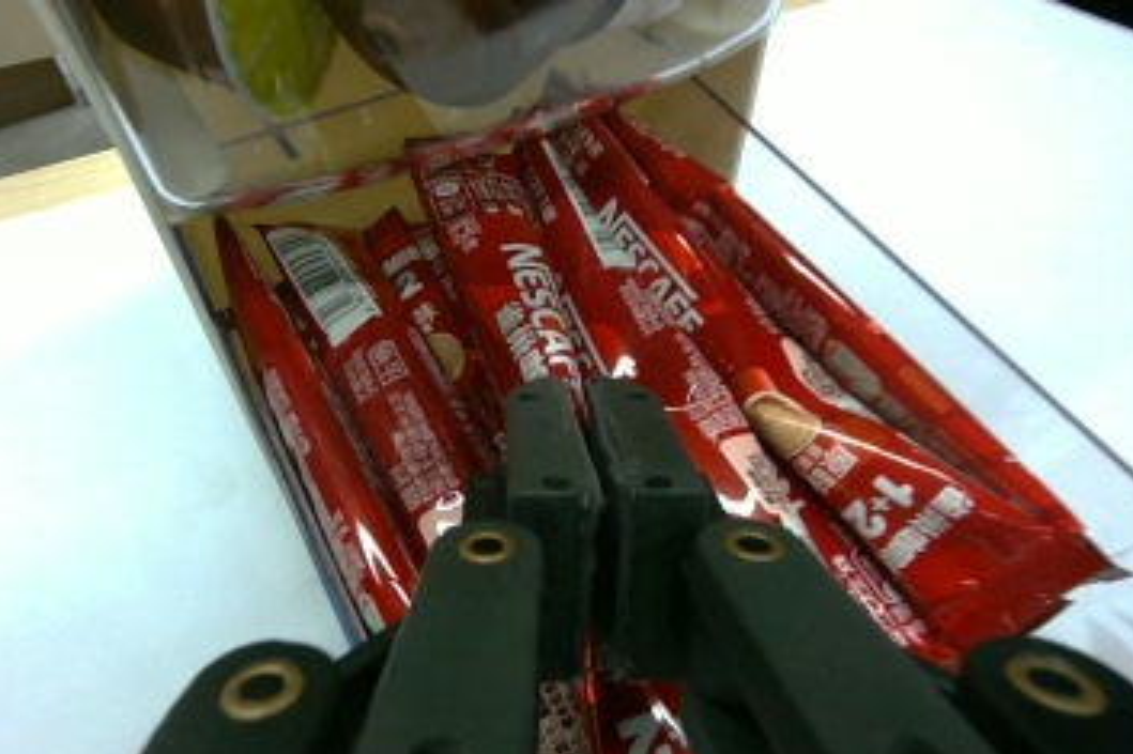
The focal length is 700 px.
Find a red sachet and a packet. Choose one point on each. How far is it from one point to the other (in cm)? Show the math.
Red sachet: pixel (351, 518), depth ~ 11.0 cm
Packet: pixel (428, 450), depth ~ 12.5 cm
Offset across the image ~ 1.4 cm
Depth offset = 12.5 - 11.0 = 1.5 cm
Total distance = sqrt(offset across the image**2 + depth offset**2) = sqrt(1.4**2 + 1.5**2) = 2.1 cm
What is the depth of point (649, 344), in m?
0.139
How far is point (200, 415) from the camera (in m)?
0.217
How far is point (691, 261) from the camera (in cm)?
14.6
